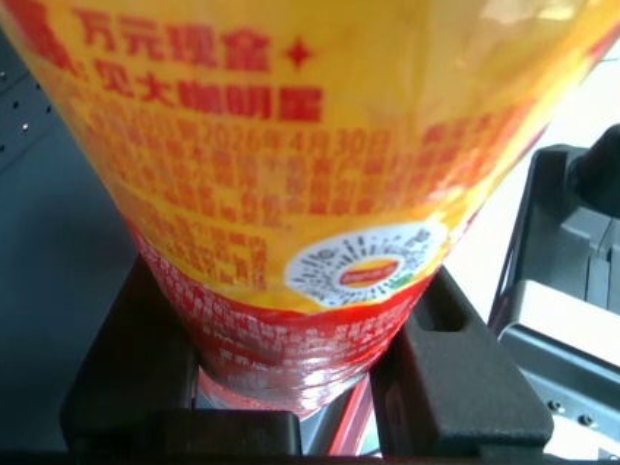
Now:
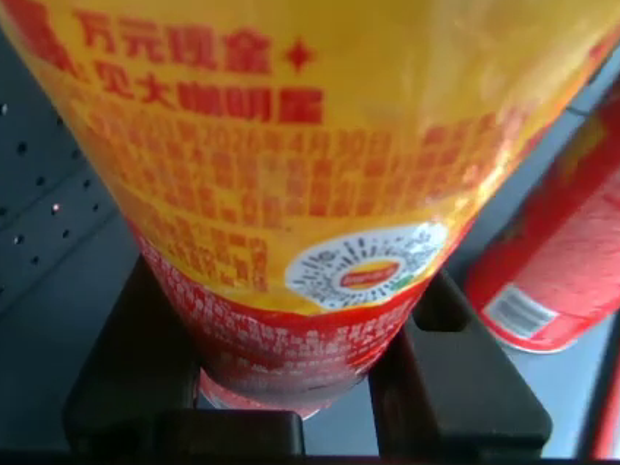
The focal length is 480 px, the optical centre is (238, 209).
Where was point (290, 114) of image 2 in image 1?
on the gripper
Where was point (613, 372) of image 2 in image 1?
hidden
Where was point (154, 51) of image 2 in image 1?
on the gripper
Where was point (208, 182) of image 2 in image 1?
on the gripper
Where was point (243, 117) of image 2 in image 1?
on the gripper
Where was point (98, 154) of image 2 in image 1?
on the gripper
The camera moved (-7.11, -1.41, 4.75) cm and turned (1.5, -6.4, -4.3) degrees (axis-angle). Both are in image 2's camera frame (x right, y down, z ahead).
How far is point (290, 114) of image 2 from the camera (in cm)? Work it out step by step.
In image 1: it moves with the camera, so can't triangulate
Depth ≈ 3.6 cm
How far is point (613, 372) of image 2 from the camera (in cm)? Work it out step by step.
In image 1: hidden, so can't triangulate
Depth ≈ 26.2 cm
